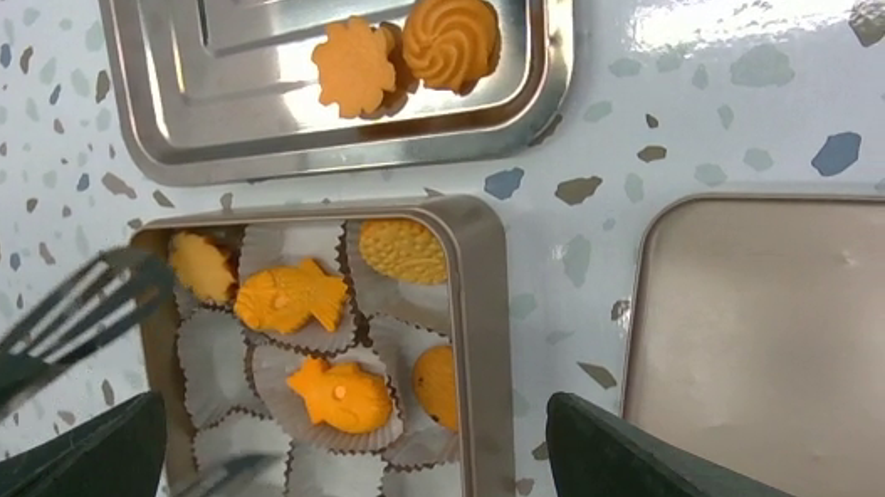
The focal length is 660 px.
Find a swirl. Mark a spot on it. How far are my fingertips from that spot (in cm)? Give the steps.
Where the fingertips would meet: at (354, 409), depth ≈ 14.9 cm
Swirl: at (450, 32), depth ≈ 27.2 cm
Ahead = object depth − fingertip depth = 27.2 − 14.9 = 12.3 cm
Right of the fingertips ≈ 3.9 cm
Down from the fingertips ≈ -14.1 cm
Straight-line distance = √(ahead² + right² + down²) = √(12.3² + 3.9² + (-14.1)²) = 19.1 cm
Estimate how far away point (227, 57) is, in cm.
34.8
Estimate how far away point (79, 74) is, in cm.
40.7
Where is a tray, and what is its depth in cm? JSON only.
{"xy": [219, 4], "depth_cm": 34.1}
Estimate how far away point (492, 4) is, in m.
0.273
